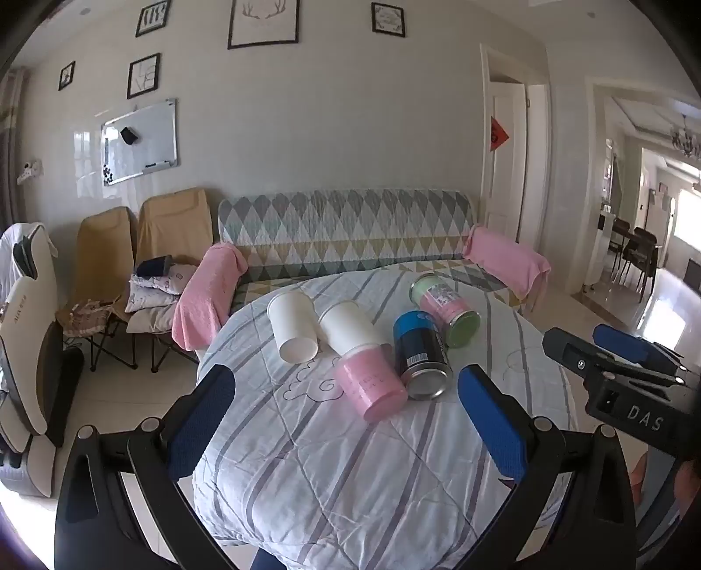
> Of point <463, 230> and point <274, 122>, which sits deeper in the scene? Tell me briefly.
Point <463, 230>, I'd say.
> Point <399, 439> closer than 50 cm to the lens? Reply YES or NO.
YES.
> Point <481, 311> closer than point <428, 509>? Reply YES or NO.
NO.
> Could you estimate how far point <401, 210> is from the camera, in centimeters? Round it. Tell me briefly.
Maybe 152 cm.
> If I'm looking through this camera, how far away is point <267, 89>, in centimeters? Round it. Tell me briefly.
Approximately 118 cm.
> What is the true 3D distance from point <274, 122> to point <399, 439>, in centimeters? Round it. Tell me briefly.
roughly 158 cm
